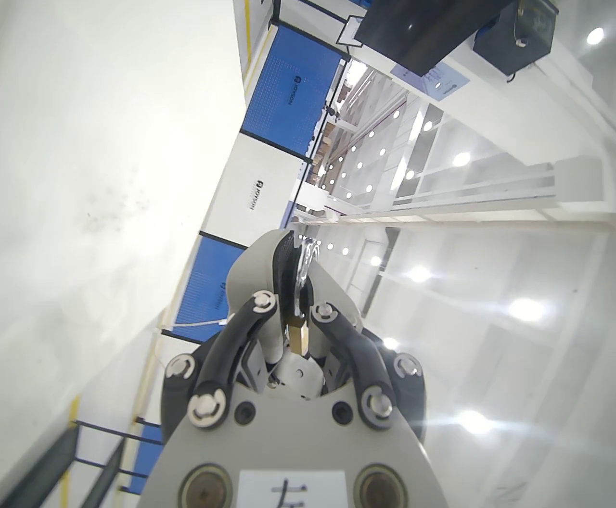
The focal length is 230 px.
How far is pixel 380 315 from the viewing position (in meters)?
8.25

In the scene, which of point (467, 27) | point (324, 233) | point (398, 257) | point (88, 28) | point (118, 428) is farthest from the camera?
point (324, 233)

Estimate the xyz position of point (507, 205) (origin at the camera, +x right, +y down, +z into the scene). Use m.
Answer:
(4.271, -0.986, 4.488)

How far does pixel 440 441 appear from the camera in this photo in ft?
18.25

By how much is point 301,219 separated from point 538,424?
9.89 m

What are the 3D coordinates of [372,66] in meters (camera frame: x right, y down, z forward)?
(0.955, -2.439, 2.873)

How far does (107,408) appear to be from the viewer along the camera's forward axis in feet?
7.29

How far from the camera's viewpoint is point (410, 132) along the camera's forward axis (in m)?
7.70

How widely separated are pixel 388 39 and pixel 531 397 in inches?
269.40

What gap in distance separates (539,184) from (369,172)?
18.369 feet

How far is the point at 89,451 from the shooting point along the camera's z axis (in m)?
2.03

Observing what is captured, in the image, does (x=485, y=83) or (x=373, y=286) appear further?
(x=373, y=286)

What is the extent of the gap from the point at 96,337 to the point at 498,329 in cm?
710.4

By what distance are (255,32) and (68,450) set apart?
13.392ft

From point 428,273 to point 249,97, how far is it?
265.28 inches

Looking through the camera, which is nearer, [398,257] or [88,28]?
[88,28]

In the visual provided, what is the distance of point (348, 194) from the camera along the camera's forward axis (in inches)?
397.79

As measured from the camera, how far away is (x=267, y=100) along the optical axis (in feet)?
9.27

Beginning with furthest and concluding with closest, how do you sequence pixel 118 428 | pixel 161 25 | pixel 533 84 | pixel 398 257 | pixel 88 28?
1. pixel 398 257
2. pixel 118 428
3. pixel 533 84
4. pixel 161 25
5. pixel 88 28

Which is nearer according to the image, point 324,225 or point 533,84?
point 533,84

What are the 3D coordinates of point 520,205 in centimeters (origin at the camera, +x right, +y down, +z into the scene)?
(432.9, -95.0, 424.2)

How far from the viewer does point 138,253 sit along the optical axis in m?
0.33

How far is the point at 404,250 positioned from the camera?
799.6 cm
